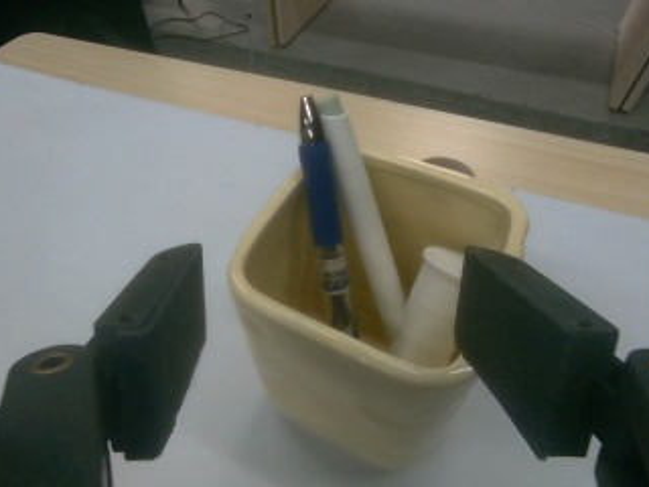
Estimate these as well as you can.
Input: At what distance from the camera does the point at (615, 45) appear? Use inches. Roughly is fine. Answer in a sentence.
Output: From the lens, the point at (615, 45) is about 65in away.
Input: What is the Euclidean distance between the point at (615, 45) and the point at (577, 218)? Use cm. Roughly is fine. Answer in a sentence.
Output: The vector from the point at (615, 45) to the point at (577, 218) has a length of 177cm.
